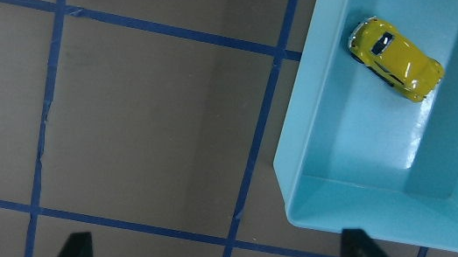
the yellow beetle car near [377, 45] left or right of hand: Right
TCP to the yellow beetle car near [377, 45] along tool axis: 10.1 inches
gripper line to the yellow beetle car near [377, 45], vertical (wrist cam): 3.1 inches up
